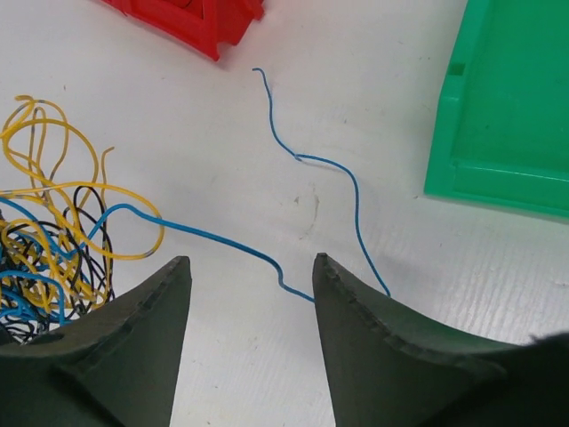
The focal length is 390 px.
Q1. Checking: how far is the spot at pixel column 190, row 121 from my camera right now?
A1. Around 0.347 m.

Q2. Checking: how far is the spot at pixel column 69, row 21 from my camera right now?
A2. Around 0.422 m.

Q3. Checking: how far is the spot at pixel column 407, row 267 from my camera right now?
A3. Around 0.270 m.

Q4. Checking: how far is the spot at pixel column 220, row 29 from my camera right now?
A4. Around 0.311 m.

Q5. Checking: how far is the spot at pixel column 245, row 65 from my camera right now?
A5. Around 0.336 m.

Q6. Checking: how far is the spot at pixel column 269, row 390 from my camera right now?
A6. Around 0.289 m.

